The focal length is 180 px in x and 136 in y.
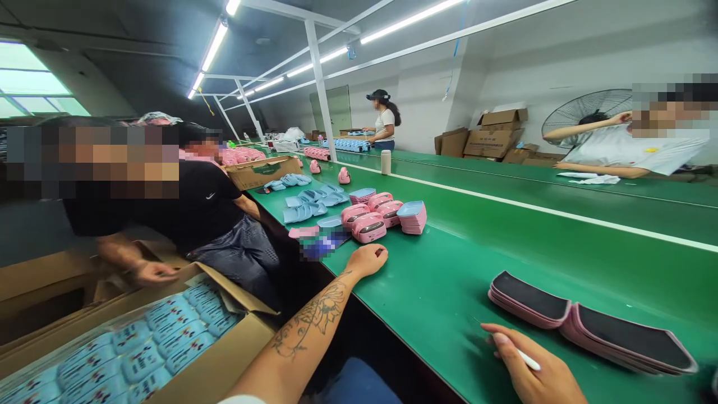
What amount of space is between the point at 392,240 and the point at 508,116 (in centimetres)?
278.6

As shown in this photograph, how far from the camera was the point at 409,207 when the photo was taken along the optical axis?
572 millimetres

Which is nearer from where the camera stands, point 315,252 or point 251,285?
point 315,252

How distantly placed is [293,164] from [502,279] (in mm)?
1195

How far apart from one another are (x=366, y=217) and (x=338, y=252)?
0.566 ft

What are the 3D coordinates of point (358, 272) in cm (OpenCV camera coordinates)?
(-0.1, 22.8, 43.6)

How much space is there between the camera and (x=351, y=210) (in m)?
0.60

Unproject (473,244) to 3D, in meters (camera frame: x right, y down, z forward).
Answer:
(0.368, 0.179, 0.564)

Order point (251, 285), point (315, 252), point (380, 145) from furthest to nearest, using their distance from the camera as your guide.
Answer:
point (380, 145) > point (251, 285) > point (315, 252)

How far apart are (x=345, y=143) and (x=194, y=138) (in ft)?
4.12

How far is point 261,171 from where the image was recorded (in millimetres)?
1046

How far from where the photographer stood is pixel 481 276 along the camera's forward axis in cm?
44.7

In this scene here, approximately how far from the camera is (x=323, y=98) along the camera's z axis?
1246 mm

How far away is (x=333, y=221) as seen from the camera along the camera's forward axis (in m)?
0.68

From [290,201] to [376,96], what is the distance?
1770 mm

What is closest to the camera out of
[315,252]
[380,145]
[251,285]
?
[315,252]

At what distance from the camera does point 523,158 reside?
249.7cm

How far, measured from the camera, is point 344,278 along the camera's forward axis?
0.41 meters

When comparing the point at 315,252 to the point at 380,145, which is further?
the point at 380,145

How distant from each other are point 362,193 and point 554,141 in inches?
56.45

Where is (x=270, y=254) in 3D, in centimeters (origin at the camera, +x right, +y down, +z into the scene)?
(-42.0, 32.6, 83.8)

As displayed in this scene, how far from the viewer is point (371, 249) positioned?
1.565 feet
